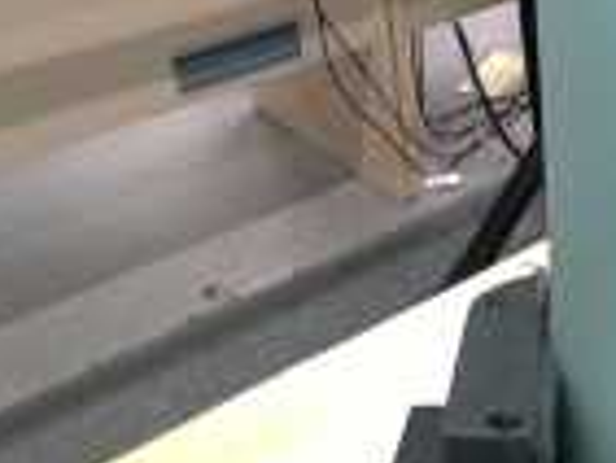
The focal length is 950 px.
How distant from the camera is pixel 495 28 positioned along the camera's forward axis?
2177 mm

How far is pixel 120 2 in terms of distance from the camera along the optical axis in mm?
1470

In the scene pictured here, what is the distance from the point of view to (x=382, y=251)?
174.9cm

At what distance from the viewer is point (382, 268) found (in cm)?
170.9

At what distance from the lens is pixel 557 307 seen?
0.087m

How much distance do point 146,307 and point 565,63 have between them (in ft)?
5.454

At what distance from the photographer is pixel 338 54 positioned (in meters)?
1.680

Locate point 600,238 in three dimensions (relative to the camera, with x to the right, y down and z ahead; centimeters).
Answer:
(2.5, 0.0, 7.9)

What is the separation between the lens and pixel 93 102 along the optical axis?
1.515m

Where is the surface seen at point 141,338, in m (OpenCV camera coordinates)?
(-0.255, 0.176, 1.644)

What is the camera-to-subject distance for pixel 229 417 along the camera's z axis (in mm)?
559

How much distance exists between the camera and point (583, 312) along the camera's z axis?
0.083m

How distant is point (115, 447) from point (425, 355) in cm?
97.5

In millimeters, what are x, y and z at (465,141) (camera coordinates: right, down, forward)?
(328, -187, 1971)
